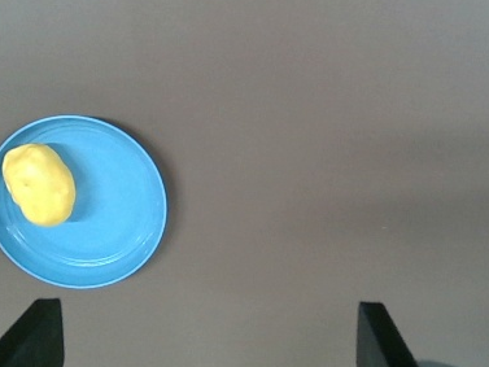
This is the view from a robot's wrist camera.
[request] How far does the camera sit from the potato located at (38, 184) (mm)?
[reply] 506 millimeters
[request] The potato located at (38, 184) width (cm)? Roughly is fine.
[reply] 6 centimeters
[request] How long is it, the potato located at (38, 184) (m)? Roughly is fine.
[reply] 0.09 meters
